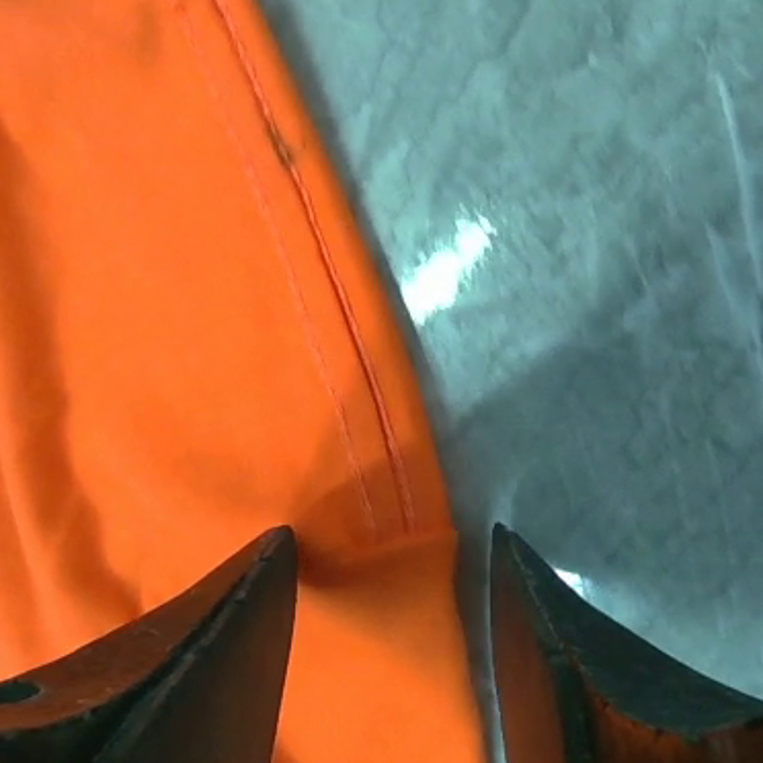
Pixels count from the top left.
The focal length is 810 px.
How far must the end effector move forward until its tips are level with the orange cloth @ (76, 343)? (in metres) Close to 0.05 metres.
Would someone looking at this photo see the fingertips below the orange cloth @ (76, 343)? Yes.
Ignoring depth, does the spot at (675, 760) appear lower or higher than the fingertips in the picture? The spot at (675, 760) is lower in the picture.
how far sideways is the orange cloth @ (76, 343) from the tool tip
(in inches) Roughly 3 inches left.
